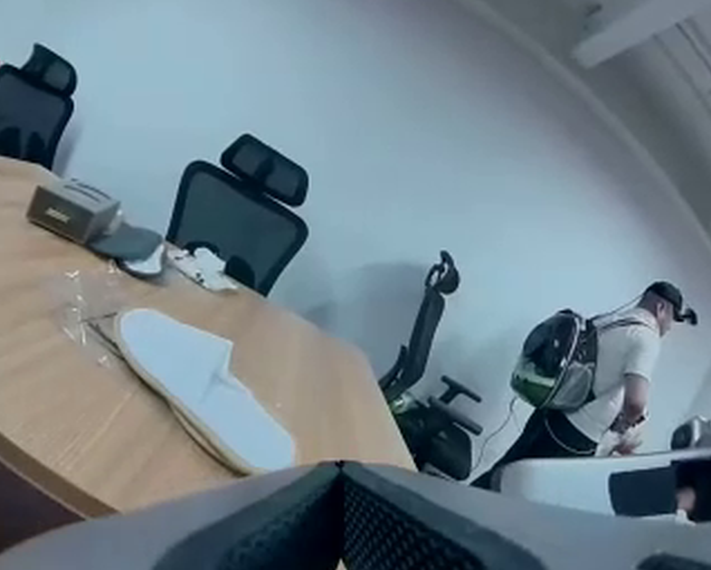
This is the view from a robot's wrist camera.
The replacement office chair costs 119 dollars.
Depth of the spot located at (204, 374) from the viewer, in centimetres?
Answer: It's roughly 33 centimeters from the lens.
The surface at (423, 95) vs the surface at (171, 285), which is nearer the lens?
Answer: The surface at (171, 285) is closer.
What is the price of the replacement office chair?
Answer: The replacement office chair costs 119 dollars.
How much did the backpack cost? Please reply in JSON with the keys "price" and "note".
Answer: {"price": null, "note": "The photo doesn't show what the backpack cost, so I can't tell."}
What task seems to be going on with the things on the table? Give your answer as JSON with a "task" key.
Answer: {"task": "It looks like slippers are being handled or unpacked on the table, though the exact task isn't certain."}
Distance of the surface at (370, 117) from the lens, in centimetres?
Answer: Somewhere near 167 centimeters.
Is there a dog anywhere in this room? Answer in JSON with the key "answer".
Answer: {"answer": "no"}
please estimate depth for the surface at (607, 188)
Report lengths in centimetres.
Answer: Estimated at 193 centimeters.
